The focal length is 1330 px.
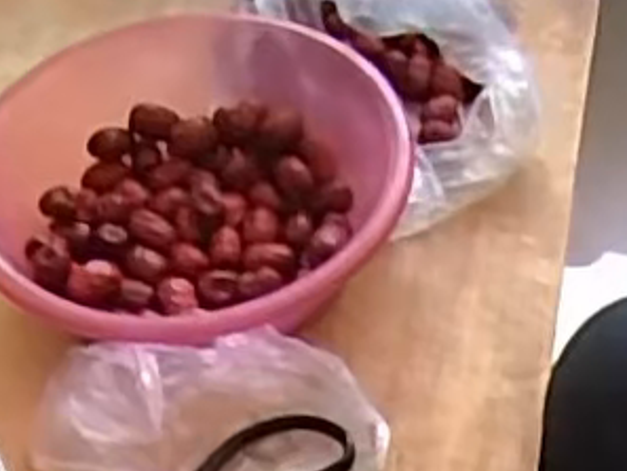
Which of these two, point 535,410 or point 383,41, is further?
point 383,41

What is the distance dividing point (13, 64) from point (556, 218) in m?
0.362

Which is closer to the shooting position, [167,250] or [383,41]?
[167,250]

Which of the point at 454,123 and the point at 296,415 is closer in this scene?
the point at 296,415

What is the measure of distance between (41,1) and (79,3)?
0.086ft

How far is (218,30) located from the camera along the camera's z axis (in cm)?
77.7

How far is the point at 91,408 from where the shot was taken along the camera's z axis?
0.636m

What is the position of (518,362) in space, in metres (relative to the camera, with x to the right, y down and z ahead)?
(0.104, 0.064, 0.684)

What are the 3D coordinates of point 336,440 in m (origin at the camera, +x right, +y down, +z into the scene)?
(0.011, 0.098, 0.643)

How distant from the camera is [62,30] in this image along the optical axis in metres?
0.901

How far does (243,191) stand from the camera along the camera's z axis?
0.745m

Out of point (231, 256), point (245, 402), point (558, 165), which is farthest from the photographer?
point (558, 165)

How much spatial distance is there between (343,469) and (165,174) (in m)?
0.212

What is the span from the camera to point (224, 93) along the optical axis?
2.614ft

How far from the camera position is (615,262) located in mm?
2512

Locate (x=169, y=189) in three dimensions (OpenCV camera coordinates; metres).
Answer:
(-0.080, -0.026, 0.745)

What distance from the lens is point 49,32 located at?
2.937 feet

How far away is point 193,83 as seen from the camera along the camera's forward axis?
0.790 m

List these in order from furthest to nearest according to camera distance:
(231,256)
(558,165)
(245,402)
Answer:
(558,165) → (231,256) → (245,402)

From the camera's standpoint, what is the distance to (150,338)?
2.044ft

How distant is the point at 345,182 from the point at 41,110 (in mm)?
176

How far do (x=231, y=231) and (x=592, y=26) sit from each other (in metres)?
0.295

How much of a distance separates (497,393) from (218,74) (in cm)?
25.7
